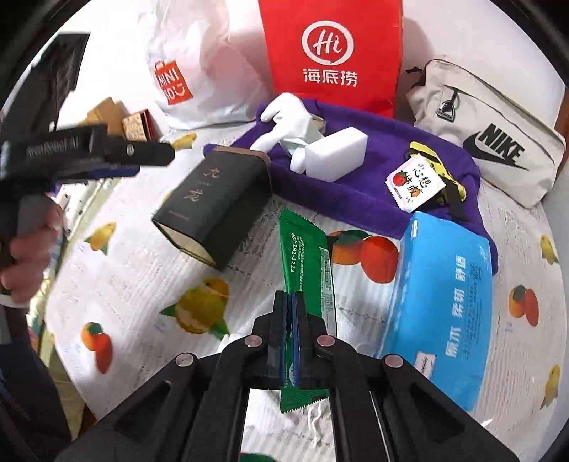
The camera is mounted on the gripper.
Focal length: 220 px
Prompt: How far off is the green sachet at (308, 270) from whoever took this picture?
Response: about 5.6 inches

Prompt: How far off is pixel (416, 150) from the purple towel at (356, 192)?
Response: about 5.5 inches

Prompt: Which is at less depth: pixel (416, 150) or pixel (208, 140)?
Response: pixel (416, 150)

Prompt: Based on this photo, what's the distance between the fruit-print cloth at (117, 284) and the green sachet at (308, 270)?
Response: about 9.8 inches

Prompt: Can you estimate how far pixel (208, 140) is from pixel (381, 189)?
Response: about 12.5 inches

Prompt: Please tell me the depth of the purple towel at (356, 192) as seen from the camera.
Response: about 8.1 inches

